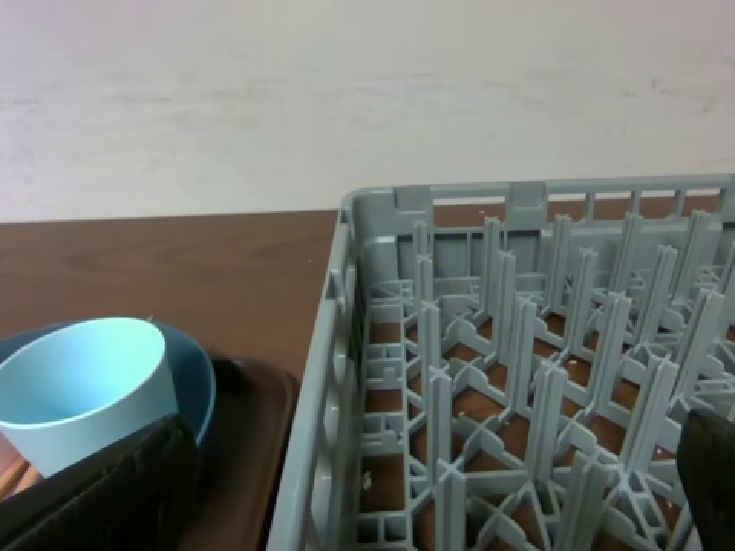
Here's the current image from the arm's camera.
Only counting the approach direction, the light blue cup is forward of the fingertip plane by 5.7in.
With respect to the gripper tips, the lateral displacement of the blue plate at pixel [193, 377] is 5.6in to the left.
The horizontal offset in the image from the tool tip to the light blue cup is 7.4in to the left.
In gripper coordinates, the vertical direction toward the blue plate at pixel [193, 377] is down.
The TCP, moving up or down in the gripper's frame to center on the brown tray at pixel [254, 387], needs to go 5.7in down.
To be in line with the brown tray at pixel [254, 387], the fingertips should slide 4.7in to the left.
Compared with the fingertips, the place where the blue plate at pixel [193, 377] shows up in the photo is higher.
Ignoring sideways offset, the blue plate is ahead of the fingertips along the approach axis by 6.8in.
